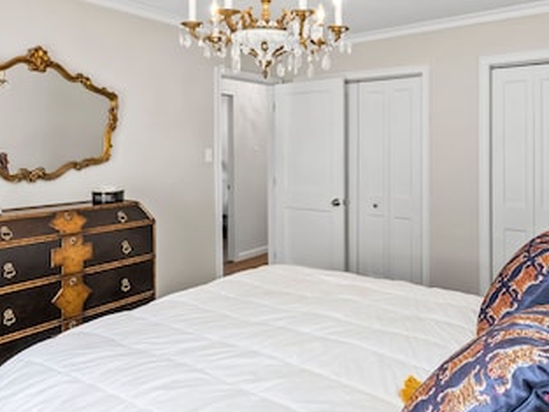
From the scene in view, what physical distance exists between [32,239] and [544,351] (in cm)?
249

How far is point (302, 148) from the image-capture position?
4.66 m

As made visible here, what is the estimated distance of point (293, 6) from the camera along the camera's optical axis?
11.1 feet

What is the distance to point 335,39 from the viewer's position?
2.03 m

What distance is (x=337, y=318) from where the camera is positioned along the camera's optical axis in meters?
2.16

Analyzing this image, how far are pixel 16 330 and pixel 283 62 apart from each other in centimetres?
321

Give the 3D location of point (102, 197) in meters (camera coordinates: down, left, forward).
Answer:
(-0.07, 1.08, 3.24)

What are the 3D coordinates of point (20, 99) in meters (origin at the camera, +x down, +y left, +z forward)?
(-0.64, 1.51, 3.01)

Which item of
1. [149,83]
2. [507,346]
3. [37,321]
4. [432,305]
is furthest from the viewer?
[149,83]

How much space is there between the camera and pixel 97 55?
3.38m

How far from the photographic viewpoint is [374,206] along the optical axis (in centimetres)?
451

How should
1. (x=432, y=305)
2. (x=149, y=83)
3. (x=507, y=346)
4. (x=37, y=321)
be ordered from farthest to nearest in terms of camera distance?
(x=149, y=83) → (x=37, y=321) → (x=432, y=305) → (x=507, y=346)

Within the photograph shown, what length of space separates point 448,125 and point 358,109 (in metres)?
0.88

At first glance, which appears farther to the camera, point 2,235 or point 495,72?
point 495,72

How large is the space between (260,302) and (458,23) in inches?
109

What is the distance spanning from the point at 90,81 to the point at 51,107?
0.32 metres

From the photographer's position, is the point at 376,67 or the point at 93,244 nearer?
the point at 93,244

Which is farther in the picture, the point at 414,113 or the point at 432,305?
the point at 414,113

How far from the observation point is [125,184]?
3.62 metres

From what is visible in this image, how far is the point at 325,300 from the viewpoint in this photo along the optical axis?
237 centimetres

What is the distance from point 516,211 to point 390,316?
6.83ft

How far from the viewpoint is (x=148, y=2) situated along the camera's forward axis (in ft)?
11.3

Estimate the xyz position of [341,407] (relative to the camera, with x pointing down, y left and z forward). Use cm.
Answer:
(54, -18, 147)
